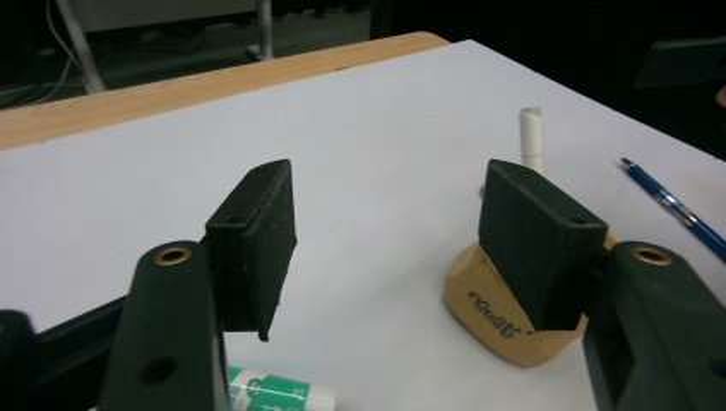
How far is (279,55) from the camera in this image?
1873mm

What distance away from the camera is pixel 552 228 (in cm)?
6.3

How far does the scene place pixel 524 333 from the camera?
20.3 centimetres

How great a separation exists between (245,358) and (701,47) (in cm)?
31.4

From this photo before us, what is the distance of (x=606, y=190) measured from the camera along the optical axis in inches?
14.52

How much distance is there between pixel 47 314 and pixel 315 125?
26.3cm

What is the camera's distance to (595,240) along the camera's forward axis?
0.198 feet

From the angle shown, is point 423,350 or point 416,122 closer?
point 423,350

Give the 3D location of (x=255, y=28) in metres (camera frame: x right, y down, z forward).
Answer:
(-0.608, -1.011, 2.107)

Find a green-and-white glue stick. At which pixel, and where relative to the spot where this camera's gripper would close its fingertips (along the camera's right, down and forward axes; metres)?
(274, 393), offset (-0.052, 0.089, 0.068)

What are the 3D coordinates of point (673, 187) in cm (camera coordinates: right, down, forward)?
(32.5, -1.9, 38.6)

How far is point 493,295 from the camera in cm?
20.7

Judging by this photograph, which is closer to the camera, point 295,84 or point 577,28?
point 295,84

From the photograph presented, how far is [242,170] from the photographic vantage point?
32.4cm

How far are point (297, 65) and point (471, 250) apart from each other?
0.393m

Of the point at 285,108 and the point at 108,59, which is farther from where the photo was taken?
the point at 108,59

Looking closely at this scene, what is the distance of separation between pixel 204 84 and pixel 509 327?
424mm

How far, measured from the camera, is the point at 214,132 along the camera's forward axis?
356 mm
